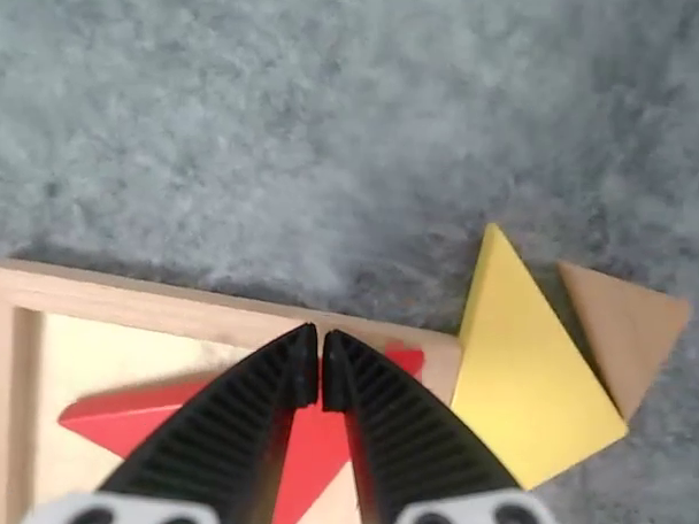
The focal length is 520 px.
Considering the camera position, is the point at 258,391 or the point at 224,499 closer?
the point at 224,499

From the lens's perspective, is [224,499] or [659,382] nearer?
[224,499]

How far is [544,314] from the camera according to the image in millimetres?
134

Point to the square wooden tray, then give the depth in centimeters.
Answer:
(154, 298), 13.1 centimeters

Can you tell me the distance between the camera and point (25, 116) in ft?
0.43

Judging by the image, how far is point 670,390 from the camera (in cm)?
14.5

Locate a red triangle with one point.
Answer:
(108,416)

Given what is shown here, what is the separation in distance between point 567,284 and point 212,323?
0.307 ft

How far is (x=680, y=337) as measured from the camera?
0.465 ft

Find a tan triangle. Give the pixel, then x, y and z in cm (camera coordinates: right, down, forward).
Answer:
(624,326), at (7.2, 1.7, 13.5)

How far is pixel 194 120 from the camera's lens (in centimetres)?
13.1

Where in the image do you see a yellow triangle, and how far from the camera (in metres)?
[527, 386], 0.140 metres

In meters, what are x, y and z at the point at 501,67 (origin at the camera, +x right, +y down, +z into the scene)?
(0.037, -0.048, 0.127)

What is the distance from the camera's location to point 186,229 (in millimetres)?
137

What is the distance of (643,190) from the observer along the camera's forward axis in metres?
0.13

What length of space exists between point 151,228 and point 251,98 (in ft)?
0.14

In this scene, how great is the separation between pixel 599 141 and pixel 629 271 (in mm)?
36

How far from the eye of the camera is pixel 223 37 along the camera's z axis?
12.7 centimetres

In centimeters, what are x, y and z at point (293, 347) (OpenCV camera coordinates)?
(-1.2, 1.9, 11.6)

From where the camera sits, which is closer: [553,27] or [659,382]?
[553,27]

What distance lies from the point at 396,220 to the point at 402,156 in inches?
0.64
